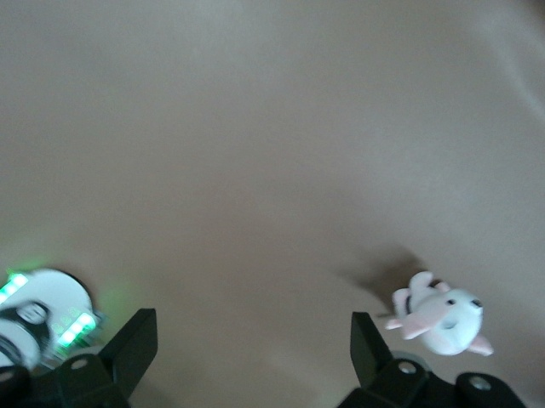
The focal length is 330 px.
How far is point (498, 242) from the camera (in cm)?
63.1
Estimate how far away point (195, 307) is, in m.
0.69
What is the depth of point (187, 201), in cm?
61.8
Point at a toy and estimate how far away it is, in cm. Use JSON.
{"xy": [444, 314], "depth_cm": 56.8}
